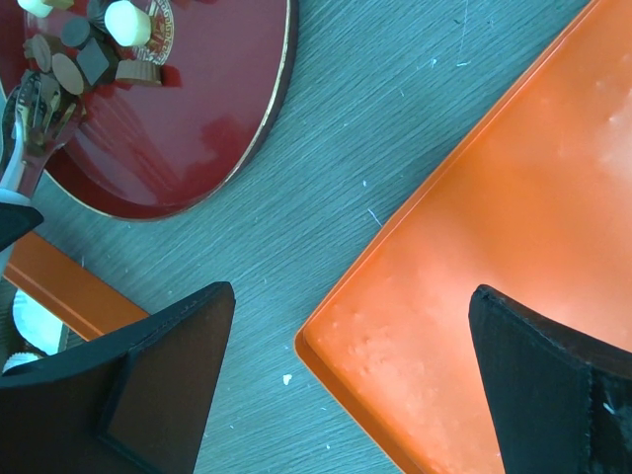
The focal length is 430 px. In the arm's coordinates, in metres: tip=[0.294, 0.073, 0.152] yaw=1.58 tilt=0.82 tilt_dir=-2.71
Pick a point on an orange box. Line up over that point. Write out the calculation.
Orange box: pixel (597, 204)
Where the gripper would land: (438, 241)
Offset right in the picture: about 0.090 m
Offset up in the picture: about 0.026 m
Picture right, in the arm's axes = (cos(yaw), sin(yaw)) = (cos(1.58), sin(1.58)) = (-0.009, 1.000)
Picture up, in the arm's axes = (-sin(yaw), cos(yaw)) = (-1.000, -0.009)
Move = offset right * picture right + offset up * picture up = 0.090 * (-0.009, 1.000) + 0.026 * (-1.000, -0.009) = (-0.027, 0.090) m
Target = tip + move = (0.294, 0.073) + (-0.027, 0.090) = (0.267, 0.163) m
Length of the move = sqrt((-0.027)^2 + 0.090^2) = 0.094 m
Lined up to begin with (within 0.02 m)? 0.094 >= 0.02, so no
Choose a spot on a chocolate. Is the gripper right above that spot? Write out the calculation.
Chocolate: pixel (138, 73)
Where the gripper would land: (438, 241)
Offset right in the picture: about -0.219 m
Offset up in the picture: about 0.119 m
Picture right, in the arm's axes = (cos(yaw), sin(yaw)) = (cos(1.58), sin(1.58)) = (-0.009, 1.000)
Picture up, in the arm's axes = (-sin(yaw), cos(yaw)) = (-1.000, -0.009)
Move = offset right * picture right + offset up * picture up = -0.219 * (-0.009, 1.000) + 0.119 * (-1.000, -0.009) = (-0.117, -0.220) m
Target = tip + move = (0.294, 0.073) + (-0.117, -0.220) = (0.177, -0.147) m
Length of the move = sqrt((-0.117)^2 + (-0.220)^2) = 0.249 m
Lined up (within 0.02 m)? 0.249 >= 0.02, so no
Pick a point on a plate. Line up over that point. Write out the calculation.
Plate: pixel (168, 138)
Where the gripper would land: (438, 241)
Offset right in the picture: about -0.219 m
Offset up in the picture: about 0.074 m
Picture right, in the arm's axes = (cos(yaw), sin(yaw)) = (cos(1.58), sin(1.58)) = (-0.009, 1.000)
Picture up, in the arm's axes = (-sin(yaw), cos(yaw)) = (-1.000, -0.009)
Move = offset right * picture right + offset up * picture up = -0.219 * (-0.009, 1.000) + 0.074 * (-1.000, -0.009) = (-0.072, -0.220) m
Target = tip + move = (0.294, 0.073) + (-0.072, -0.220) = (0.222, -0.147) m
Length of the move = sqrt((-0.072)^2 + (-0.220)^2) = 0.231 m
Lined up to begin with (within 0.02 m)? 0.231 >= 0.02, so no
